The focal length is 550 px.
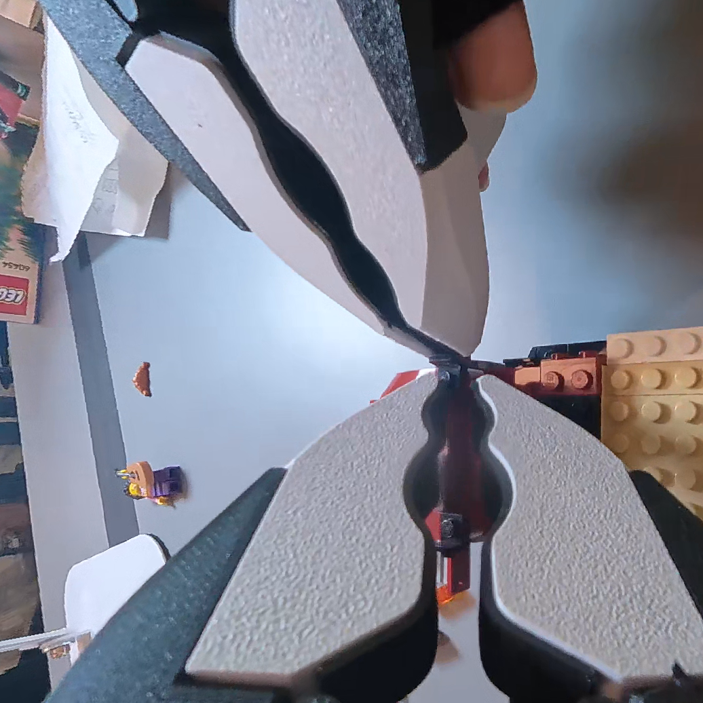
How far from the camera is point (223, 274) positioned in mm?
315

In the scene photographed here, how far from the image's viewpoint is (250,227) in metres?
0.148

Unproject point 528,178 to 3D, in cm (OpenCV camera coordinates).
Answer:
(6.0, -5.5, 17.9)

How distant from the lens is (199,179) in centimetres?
14.8

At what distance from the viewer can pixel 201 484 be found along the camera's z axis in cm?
31.7

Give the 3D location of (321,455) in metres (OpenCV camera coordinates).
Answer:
(-0.004, 0.020, 0.100)

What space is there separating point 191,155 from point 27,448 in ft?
1.565

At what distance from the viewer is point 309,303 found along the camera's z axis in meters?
0.260

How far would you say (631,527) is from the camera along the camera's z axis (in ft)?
0.243

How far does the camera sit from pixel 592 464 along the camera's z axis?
0.290 feet

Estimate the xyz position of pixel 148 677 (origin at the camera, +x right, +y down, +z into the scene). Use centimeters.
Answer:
(-2.3, 3.8, 6.5)

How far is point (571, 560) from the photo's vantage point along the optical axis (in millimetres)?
70

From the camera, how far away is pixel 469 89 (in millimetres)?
103
